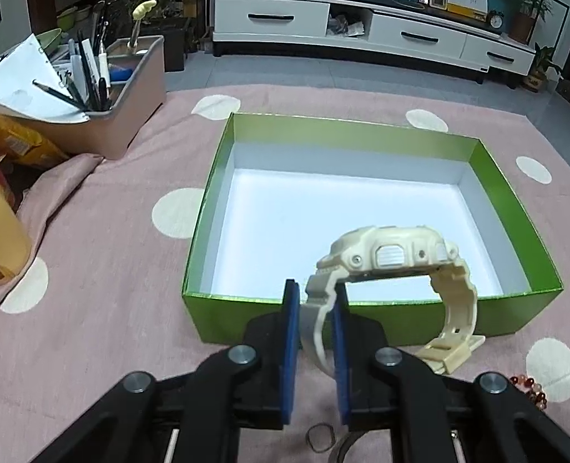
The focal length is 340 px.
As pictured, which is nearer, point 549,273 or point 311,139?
point 549,273

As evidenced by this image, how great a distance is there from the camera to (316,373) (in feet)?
0.769

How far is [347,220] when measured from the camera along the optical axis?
33.5 centimetres

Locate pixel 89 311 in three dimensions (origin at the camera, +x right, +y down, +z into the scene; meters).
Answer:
(-0.166, 0.070, 0.249)

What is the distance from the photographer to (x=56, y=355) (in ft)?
0.717

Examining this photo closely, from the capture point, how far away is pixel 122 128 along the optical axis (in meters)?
0.368

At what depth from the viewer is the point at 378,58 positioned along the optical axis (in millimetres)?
1725

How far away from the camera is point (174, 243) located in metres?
0.304

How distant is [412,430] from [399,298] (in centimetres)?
23.5

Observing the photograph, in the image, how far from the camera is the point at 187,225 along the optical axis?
31.9 cm

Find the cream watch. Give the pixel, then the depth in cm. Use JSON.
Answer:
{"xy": [386, 257], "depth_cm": 9.9}

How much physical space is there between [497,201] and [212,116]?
372 millimetres

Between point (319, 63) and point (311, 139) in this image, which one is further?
point (319, 63)

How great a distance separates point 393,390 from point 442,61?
2.127 metres

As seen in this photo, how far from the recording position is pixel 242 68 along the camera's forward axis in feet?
5.189

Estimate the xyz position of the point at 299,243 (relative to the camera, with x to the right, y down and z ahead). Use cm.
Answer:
(1.3, 1.1, 31.3)

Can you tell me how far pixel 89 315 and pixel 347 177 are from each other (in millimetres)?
299

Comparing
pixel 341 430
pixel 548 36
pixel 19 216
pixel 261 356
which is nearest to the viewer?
pixel 261 356

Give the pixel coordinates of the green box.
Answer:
[369,312]
